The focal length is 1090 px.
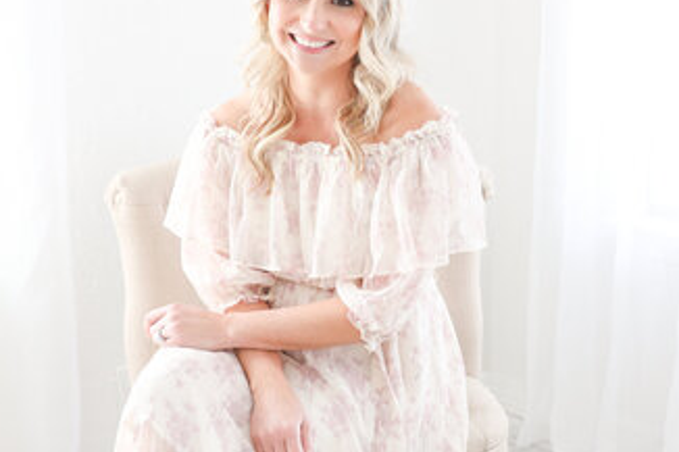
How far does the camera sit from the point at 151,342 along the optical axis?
6.83ft

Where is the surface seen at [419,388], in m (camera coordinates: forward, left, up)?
(1.79, -0.13, -0.26)

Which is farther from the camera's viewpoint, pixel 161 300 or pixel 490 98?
pixel 490 98

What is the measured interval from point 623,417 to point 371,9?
137 centimetres

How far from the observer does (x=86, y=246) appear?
2.53m

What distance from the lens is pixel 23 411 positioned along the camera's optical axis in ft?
7.95

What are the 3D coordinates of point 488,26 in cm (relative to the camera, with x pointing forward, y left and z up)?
(309, -43, 57)

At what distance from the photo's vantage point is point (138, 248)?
6.99 ft

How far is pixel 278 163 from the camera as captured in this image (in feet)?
6.03

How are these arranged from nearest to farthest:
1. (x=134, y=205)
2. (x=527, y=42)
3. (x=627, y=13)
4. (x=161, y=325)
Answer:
(x=161, y=325)
(x=134, y=205)
(x=627, y=13)
(x=527, y=42)

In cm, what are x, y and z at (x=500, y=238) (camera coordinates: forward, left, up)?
(316, -47, -4)

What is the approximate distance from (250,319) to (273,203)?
20cm

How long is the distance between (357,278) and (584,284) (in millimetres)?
1110

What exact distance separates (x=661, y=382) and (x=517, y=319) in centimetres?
57

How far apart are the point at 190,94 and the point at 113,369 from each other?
0.68 meters

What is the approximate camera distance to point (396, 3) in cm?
186

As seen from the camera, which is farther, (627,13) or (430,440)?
(627,13)

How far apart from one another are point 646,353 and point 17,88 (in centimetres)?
160

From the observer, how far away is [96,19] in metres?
2.48

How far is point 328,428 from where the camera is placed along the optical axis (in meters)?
1.71

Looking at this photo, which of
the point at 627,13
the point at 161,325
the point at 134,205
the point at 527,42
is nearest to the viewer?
the point at 161,325

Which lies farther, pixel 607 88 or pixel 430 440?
pixel 607 88

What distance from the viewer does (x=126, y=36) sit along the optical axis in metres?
2.52
